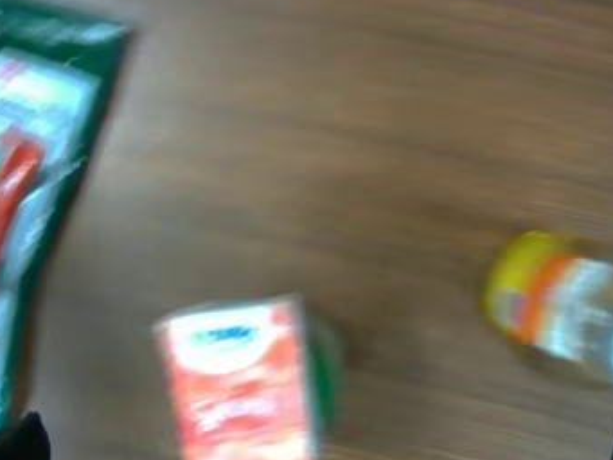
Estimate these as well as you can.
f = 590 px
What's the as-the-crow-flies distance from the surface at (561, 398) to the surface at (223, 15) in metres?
0.298 m
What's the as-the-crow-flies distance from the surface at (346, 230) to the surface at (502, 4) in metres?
0.157 m
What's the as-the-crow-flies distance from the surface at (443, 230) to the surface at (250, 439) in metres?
0.164 m
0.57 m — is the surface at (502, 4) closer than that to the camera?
Yes
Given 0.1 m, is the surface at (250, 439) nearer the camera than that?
No
